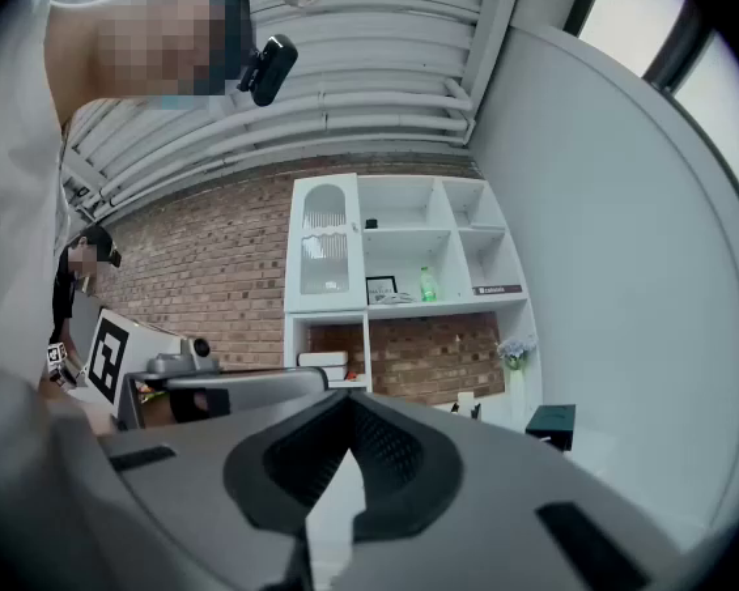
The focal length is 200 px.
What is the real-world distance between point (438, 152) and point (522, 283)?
1.303m

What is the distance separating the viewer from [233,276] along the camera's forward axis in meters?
1.035

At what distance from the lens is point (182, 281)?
1008mm

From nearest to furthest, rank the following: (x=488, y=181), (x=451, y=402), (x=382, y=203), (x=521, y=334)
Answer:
(x=521, y=334), (x=451, y=402), (x=382, y=203), (x=488, y=181)

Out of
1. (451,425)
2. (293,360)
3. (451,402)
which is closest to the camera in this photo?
(451,425)

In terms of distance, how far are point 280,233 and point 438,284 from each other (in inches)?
38.08

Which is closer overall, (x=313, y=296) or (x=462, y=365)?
(x=313, y=296)

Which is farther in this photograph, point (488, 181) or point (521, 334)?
point (488, 181)

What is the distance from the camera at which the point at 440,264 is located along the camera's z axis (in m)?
0.957

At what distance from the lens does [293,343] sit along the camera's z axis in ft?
2.160

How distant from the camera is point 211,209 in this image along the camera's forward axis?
116.9 centimetres

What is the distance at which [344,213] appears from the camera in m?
0.790

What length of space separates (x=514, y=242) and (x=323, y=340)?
133.7 centimetres

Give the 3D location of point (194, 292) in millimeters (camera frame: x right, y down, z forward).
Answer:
(-1119, -22, 995)

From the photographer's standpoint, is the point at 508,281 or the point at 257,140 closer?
the point at 508,281

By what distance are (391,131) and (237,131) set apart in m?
1.178

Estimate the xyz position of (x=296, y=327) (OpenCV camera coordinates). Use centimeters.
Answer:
(-27.2, 12.0, 70.0)

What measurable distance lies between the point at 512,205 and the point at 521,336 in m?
0.878

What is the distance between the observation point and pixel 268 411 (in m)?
0.073

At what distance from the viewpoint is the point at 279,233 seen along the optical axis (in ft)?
3.677

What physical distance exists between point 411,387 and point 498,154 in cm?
161.8

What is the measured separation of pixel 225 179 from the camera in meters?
1.258

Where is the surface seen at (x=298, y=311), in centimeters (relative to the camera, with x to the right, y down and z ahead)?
(-25.1, 5.8, 67.3)
